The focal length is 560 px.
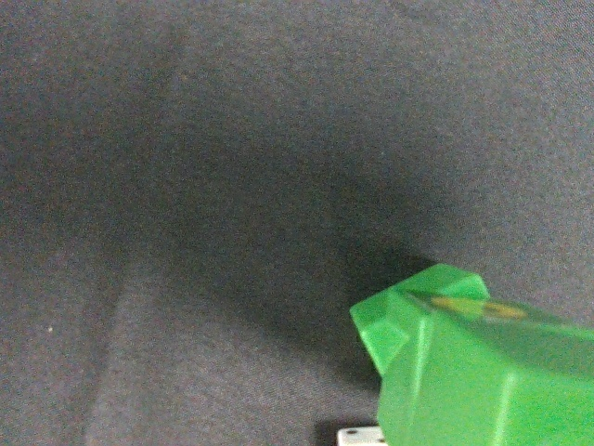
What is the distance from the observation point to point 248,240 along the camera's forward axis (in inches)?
6.70

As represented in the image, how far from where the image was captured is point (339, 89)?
6.69 inches

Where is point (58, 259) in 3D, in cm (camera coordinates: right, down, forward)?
(-7.2, 1.1, 17.1)

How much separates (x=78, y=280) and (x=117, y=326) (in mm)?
18

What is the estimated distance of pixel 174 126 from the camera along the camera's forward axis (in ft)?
0.561

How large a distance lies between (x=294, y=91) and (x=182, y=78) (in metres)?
0.034

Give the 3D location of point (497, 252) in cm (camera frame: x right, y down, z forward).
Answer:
(5.9, 0.8, 16.8)

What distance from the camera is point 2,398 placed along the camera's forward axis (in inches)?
6.74

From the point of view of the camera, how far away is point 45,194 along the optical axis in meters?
0.172

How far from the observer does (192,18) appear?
17.1cm

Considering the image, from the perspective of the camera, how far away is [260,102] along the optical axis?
17.0 centimetres

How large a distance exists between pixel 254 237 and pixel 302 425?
0.058 meters

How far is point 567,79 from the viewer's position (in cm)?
16.8

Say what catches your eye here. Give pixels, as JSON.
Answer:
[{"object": "green bricks", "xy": [473, 361]}]

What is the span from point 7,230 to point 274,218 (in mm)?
80
